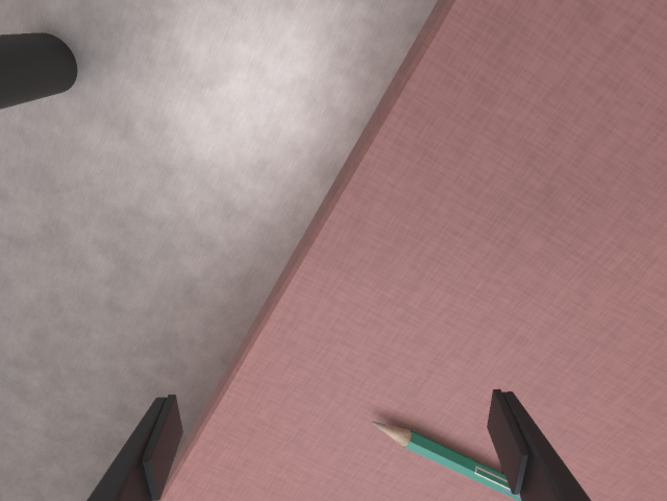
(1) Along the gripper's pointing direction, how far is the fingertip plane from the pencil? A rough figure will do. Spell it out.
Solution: three inches
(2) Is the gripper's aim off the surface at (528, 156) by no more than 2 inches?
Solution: no
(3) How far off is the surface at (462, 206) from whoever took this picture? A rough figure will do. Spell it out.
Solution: eight inches
